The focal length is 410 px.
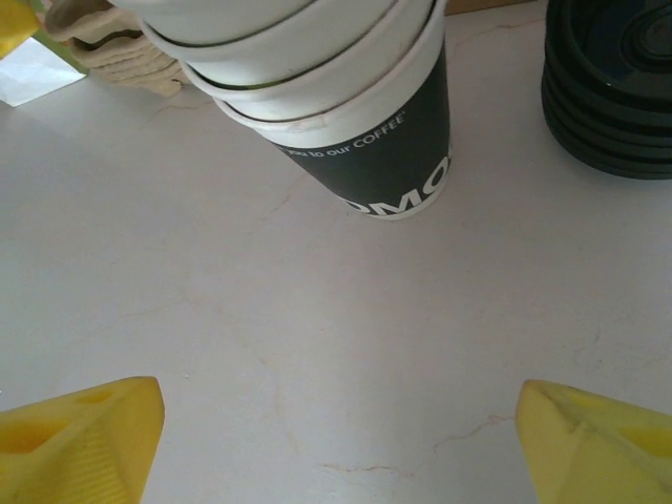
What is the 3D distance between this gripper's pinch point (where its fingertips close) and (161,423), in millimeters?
42

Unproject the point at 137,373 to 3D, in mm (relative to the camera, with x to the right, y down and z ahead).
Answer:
(-124, 77, 259)

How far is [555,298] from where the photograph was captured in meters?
0.181

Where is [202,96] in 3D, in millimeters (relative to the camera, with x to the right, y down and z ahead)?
(-102, -120, 317)

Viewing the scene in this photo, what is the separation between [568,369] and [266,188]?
19.2cm

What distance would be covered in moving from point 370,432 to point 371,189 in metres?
0.113

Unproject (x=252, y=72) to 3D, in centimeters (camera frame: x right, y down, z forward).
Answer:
(-2.1, -4.6, 10.5)

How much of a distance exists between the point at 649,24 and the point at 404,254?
13.4 cm

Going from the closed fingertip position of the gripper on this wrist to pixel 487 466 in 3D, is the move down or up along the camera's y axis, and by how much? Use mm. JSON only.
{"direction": "down", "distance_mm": 57}

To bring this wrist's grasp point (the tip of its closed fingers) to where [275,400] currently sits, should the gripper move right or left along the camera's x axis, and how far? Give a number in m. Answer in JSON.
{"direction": "left", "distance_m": 0.032}

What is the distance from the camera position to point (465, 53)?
9.37 inches

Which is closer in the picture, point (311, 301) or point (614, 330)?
point (614, 330)

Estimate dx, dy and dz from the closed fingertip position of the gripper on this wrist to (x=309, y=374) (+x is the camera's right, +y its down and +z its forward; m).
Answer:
(-0.014, 0.030, 0.121)

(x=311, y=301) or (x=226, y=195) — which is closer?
(x=311, y=301)

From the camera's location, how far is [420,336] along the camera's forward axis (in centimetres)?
19.9

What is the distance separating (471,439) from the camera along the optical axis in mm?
177

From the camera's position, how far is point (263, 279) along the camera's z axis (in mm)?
244

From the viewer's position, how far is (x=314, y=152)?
14.5 centimetres

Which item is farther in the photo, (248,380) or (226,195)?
(226,195)

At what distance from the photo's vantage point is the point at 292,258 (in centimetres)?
24.0

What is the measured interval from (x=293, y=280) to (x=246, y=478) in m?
0.105

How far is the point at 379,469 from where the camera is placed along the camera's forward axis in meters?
0.188

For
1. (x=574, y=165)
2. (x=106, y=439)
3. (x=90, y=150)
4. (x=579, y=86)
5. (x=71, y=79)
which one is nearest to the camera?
(x=106, y=439)

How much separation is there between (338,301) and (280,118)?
0.120 meters

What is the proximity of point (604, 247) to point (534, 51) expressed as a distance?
115 millimetres

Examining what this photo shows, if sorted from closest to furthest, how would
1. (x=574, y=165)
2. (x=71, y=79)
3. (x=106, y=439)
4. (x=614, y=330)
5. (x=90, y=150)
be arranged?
(x=106, y=439), (x=614, y=330), (x=574, y=165), (x=90, y=150), (x=71, y=79)

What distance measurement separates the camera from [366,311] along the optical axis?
213 millimetres
